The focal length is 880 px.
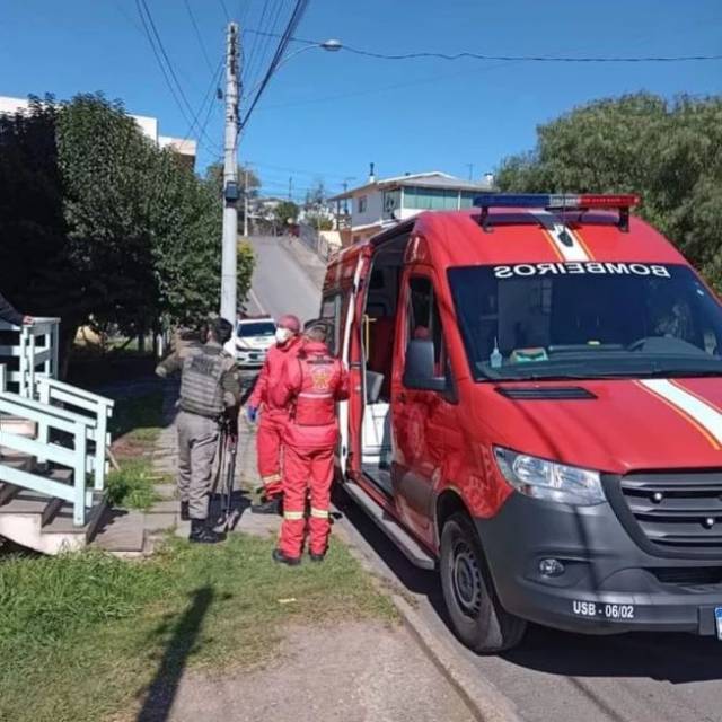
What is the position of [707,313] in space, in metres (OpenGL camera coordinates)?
(2.08, 0.29, -5.31)

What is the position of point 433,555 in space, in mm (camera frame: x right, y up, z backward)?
(424, -1134, -5152)

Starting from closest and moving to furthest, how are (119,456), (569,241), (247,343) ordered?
(569,241) → (119,456) → (247,343)

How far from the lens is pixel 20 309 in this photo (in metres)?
16.4

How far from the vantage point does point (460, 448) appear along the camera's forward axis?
4547 mm

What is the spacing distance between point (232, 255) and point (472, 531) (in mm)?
11903

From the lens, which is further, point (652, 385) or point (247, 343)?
point (247, 343)

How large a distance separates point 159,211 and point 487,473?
1442 centimetres

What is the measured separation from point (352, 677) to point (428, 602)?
4.41ft

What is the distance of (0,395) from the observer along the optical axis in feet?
19.9

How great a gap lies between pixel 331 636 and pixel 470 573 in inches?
33.6

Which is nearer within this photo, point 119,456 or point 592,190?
point 119,456

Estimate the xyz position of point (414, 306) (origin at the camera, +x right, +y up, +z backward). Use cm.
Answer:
(36, 36, -589)

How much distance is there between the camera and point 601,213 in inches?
232

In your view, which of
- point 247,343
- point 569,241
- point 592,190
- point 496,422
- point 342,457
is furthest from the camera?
point 247,343

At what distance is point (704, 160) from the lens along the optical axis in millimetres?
16641

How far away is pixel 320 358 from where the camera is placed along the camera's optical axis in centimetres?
635

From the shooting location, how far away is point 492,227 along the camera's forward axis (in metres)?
5.56

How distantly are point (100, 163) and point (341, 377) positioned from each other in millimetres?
12411

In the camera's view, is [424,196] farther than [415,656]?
Yes

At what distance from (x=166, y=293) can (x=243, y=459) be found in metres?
7.13

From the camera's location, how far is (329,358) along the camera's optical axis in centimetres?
639

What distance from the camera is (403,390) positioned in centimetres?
569
